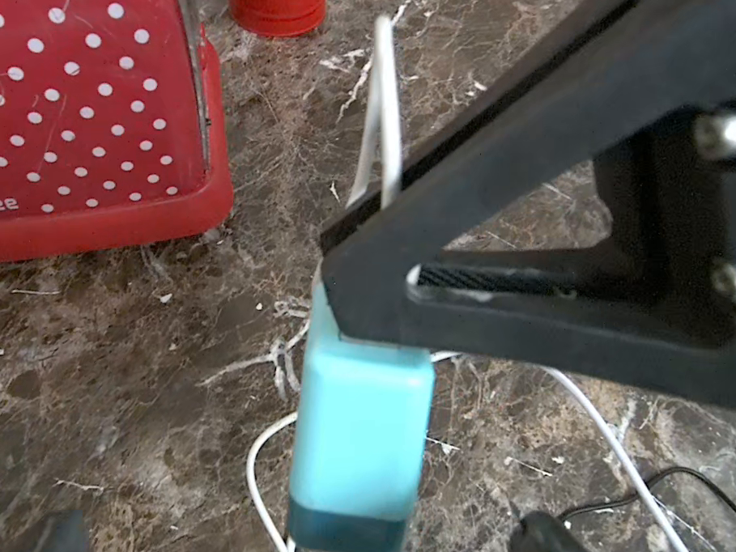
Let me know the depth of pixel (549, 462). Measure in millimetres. 309
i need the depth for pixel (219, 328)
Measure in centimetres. 31.4
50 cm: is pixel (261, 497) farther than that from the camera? no
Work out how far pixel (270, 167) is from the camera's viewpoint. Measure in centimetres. 38.5
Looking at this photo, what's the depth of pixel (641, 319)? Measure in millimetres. 102
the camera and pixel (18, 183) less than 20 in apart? yes
